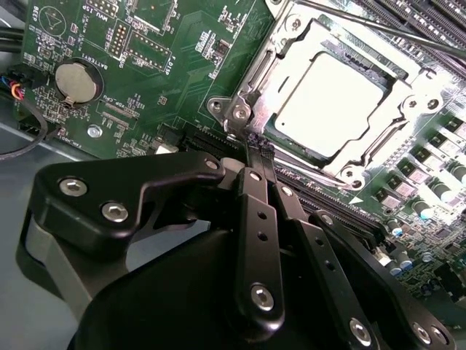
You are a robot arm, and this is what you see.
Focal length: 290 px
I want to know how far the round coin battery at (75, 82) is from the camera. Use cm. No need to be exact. Close to 14 cm.
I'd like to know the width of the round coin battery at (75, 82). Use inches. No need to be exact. Around 1 in, I'd say.
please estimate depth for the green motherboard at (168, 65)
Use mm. About 140 mm.
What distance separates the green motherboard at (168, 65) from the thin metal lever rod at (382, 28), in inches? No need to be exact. Best guess: 4 in.
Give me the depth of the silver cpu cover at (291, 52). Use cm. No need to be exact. Approximately 13 cm.
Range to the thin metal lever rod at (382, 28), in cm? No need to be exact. Approximately 12 cm.
